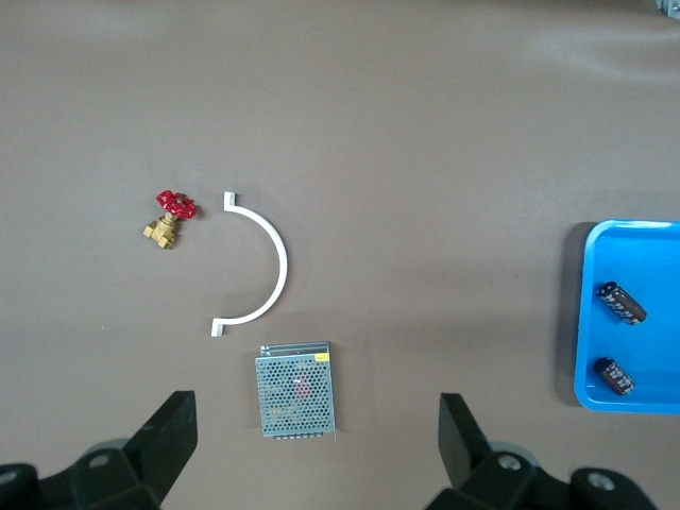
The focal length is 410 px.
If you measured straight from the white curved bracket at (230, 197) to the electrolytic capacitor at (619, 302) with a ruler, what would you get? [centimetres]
roughly 54.8 cm

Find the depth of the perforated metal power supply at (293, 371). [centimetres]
Somewhere near 54.8 cm.

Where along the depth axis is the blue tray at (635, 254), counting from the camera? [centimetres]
Looks like 57.7 cm.

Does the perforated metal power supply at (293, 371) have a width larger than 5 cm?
Yes

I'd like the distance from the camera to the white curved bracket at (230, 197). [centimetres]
Close to 55.0 cm.

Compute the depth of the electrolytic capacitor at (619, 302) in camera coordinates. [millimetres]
Depth: 558 mm.

